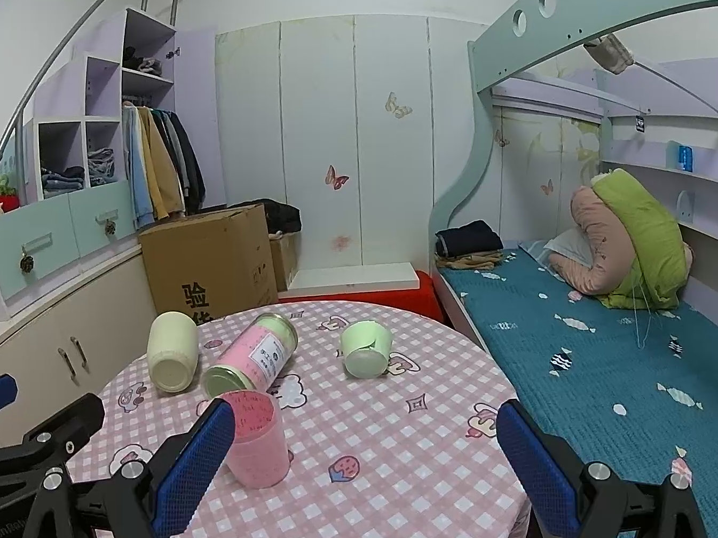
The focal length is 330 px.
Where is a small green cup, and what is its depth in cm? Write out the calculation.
Location: (366, 348)
Opposite edges: (366, 321), (366, 379)
Span in the image = 379 - 321 = 58 px
Actual span: about 6.9 cm
Distance from the camera = focal length * actual span / span in the image = 330 * 6.9 / 58 = 39.3 cm
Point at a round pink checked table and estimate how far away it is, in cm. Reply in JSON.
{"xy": [389, 471], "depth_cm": 26.5}
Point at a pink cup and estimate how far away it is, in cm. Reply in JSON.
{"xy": [257, 441], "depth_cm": 22.8}
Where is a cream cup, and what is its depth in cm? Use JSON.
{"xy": [173, 351], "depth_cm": 35.6}
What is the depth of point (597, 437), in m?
0.55
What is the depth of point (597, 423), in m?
0.59
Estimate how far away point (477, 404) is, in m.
0.33
